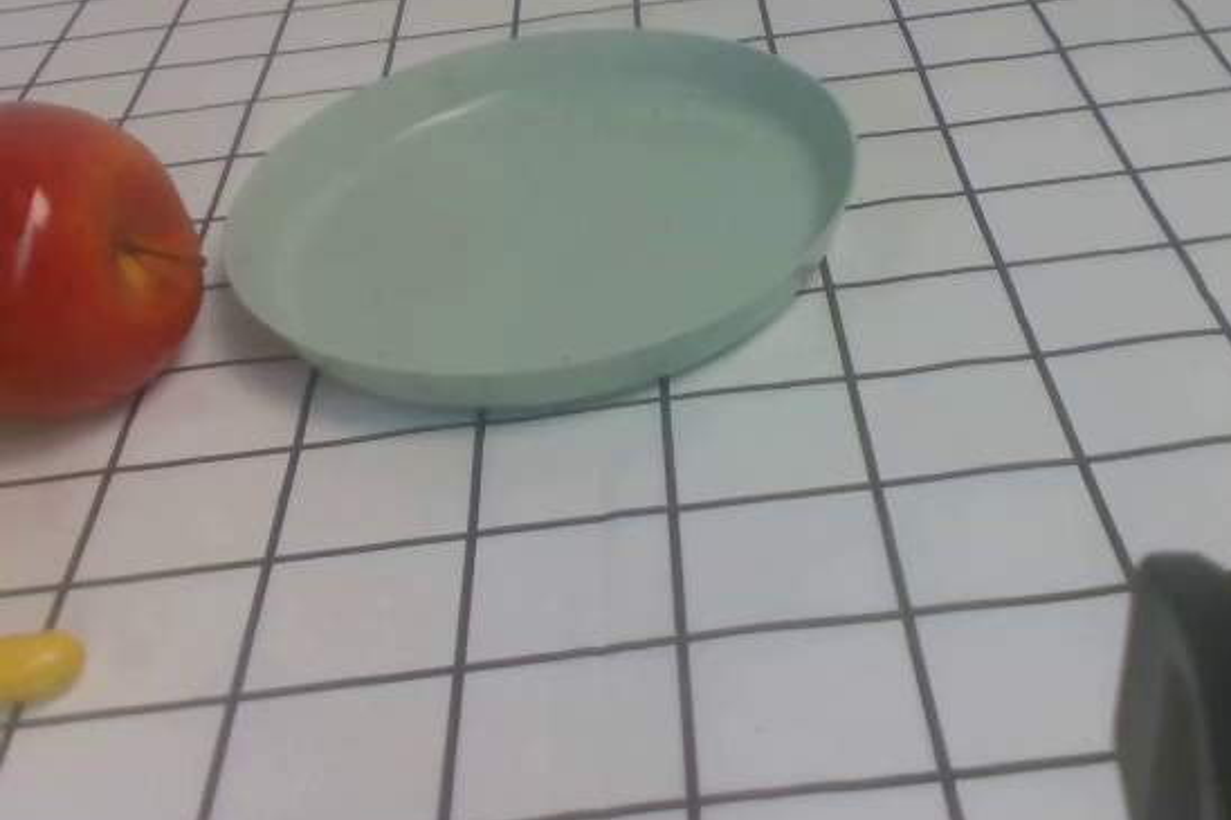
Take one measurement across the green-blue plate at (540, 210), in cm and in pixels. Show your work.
Actual span ≈ 18.5 cm
Edge pixels: (224, 271), (853, 178)
Span in the image = √((853 − 224)² + (271 − 178)²) = 636 px
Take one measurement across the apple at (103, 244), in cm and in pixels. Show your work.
Actual span ≈ 7.7 cm
Edge pixels: (103, 122), (103, 412)
Span in the image = 412 − 122 = 290 px
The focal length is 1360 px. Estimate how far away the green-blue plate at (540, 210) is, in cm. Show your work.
Depth = focal length × actual span ÷ span in the image = 1360 × 18.5 ÷ 636 = 39.6 cm
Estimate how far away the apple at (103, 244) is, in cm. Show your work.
Depth = focal length × actual span ÷ span in the image = 1360 × 7.7 ÷ 290 = 36.1 cm
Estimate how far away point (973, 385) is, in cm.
35.8
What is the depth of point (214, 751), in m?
0.29
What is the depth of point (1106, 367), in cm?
35.9
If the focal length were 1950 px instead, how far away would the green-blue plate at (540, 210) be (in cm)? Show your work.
Depth = focal length × actual span ÷ span in the image = 1950 × 18.5 ÷ 636 = 56.7 cm
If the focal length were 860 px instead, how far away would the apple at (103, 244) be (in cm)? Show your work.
Depth = focal length × actual span ÷ span in the image = 860 × 7.7 ÷ 290 = 22.8 cm
